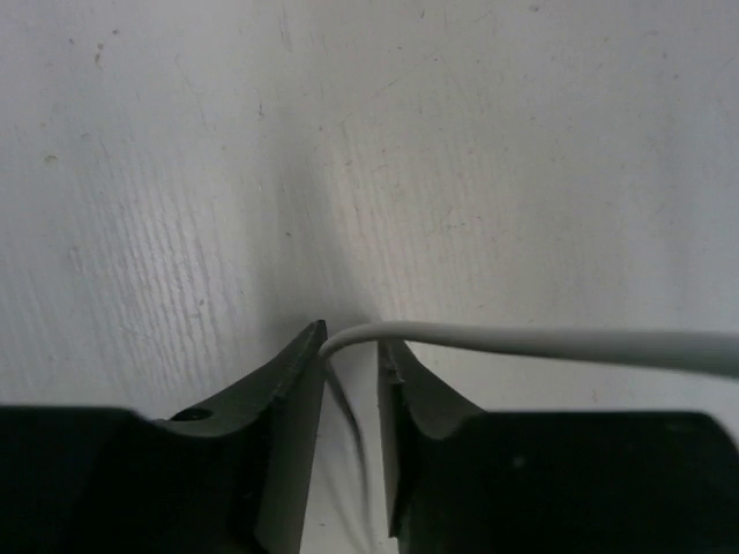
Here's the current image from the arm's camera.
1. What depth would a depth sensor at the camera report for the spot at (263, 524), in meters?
0.070 m.
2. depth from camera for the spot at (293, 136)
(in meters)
0.141 m.
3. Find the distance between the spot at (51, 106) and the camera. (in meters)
0.129 m.
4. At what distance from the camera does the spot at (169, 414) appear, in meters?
0.147 m.
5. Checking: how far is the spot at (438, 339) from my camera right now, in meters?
0.154 m.
